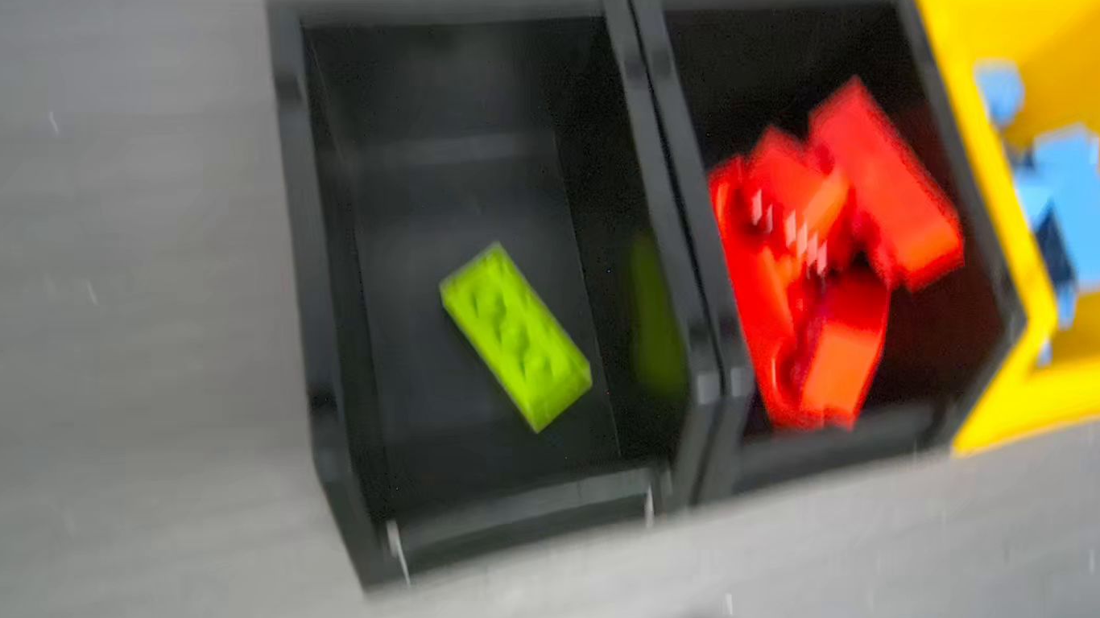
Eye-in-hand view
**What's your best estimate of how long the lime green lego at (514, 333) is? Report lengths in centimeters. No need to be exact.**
7cm

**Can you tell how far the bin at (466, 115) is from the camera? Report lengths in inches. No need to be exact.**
9in

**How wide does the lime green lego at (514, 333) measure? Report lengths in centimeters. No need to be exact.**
3cm

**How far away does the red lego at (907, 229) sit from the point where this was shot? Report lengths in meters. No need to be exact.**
0.19m

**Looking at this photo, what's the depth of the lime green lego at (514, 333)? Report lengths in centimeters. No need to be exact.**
22cm

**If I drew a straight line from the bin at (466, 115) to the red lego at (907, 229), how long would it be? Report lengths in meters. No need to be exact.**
0.17m

